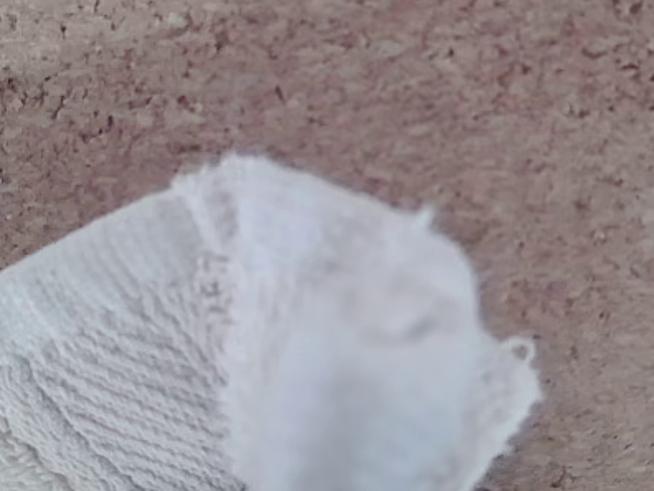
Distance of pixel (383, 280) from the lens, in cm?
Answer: Roughly 8.8 cm from the viewpoint.
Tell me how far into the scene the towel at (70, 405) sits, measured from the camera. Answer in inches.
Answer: Depth: 4.0 in.
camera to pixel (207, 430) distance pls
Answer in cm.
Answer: Maybe 9.8 cm.
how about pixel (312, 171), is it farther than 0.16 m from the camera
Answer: no
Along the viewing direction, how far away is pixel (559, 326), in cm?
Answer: 9.2 cm from the camera.
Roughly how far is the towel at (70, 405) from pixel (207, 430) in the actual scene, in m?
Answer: 0.017 m or so.
